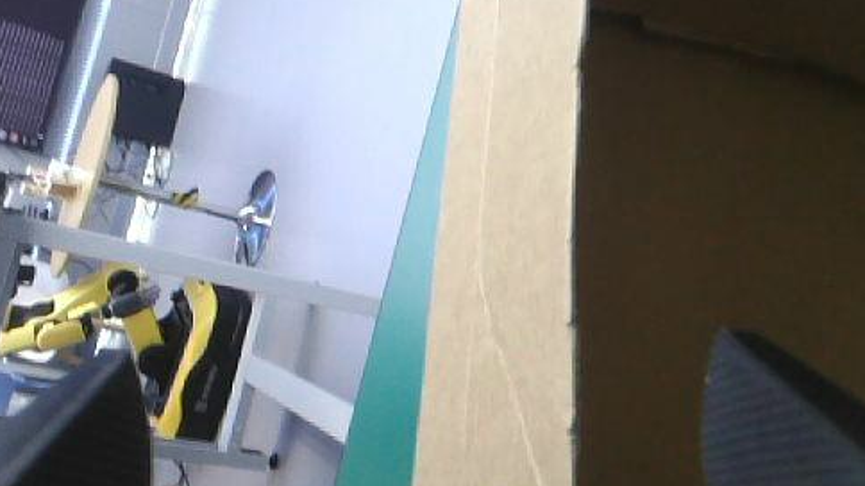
The box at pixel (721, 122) sideways from the fingers: how far?
101mm right or so.
how far is the box in front of gripper along the direction its pointing
Looks like 178mm.
